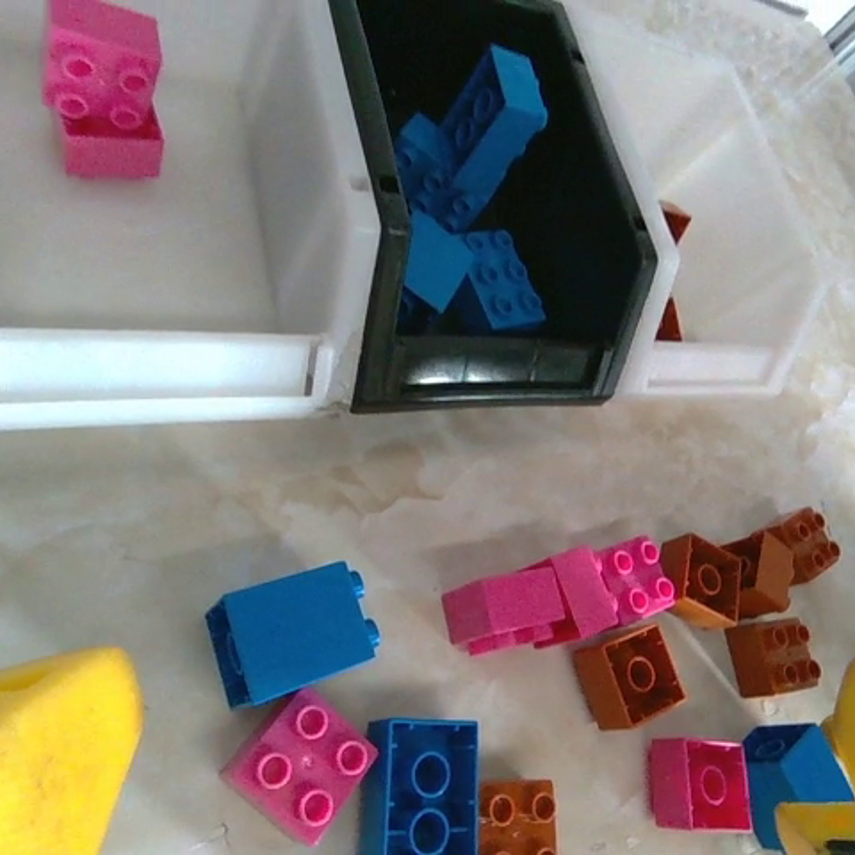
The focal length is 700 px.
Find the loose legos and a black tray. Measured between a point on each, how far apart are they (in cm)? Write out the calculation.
Loose legos: pixel (601, 624), depth ≈ 25.7 cm
Black tray: pixel (476, 374), depth ≈ 26.7 cm
Offset in the image plane ≈ 10.3 cm
Depth offset = 26.7 − 25.7 = 1.0 cm
Total distance = √(offset in the image plane² + depth offset²) = √(10.3² + 1.0²) = 10.3 cm
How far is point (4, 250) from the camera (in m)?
0.23
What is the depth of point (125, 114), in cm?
24.1
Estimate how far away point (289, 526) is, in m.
0.25
